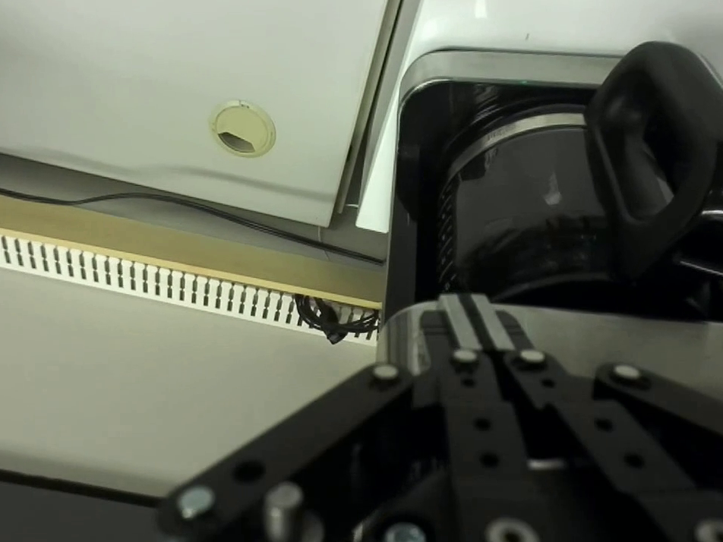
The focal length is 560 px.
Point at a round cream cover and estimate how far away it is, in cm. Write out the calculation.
Location: (245, 122)
Edge pixels: (220, 106), (267, 152)
Size in pixels = sqrt((267 - 220)**2 + (152 - 106)**2) = 66 px
Physical size ~ 7.0 cm
Depth = focal length * physical size / size in pixels = 560 * 7.0 / 66 = 59.4 cm
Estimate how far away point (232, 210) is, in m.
0.713
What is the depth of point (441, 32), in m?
0.387
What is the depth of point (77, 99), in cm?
61.7
